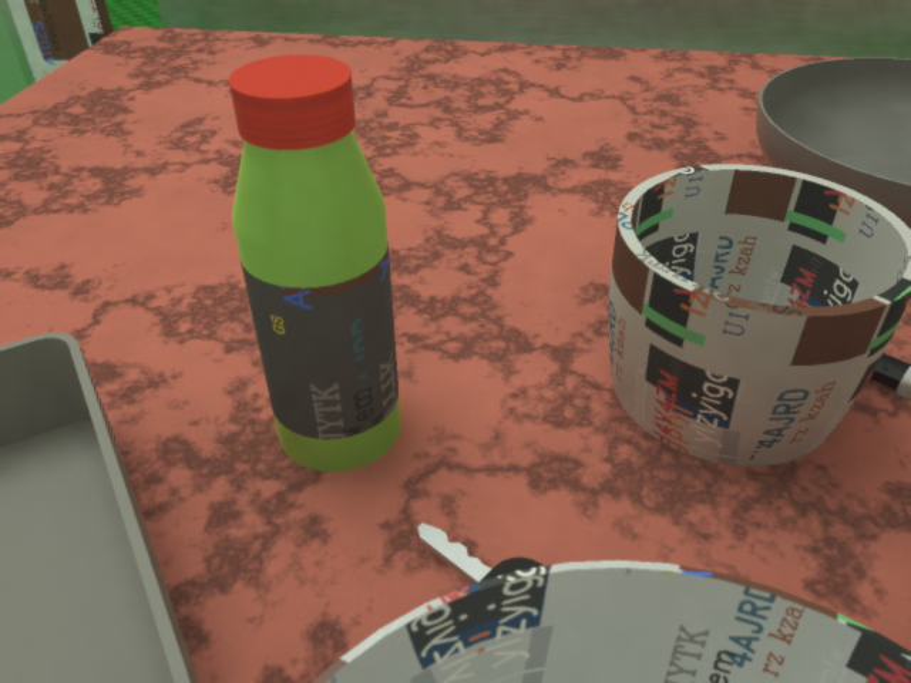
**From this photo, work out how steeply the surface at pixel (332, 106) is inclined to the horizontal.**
90 degrees

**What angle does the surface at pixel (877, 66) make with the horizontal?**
84 degrees

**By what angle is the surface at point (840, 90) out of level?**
68 degrees

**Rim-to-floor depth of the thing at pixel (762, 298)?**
0.059 meters

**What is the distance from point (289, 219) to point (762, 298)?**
0.190 meters

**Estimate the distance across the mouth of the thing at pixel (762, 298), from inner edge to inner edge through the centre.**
0.082 meters

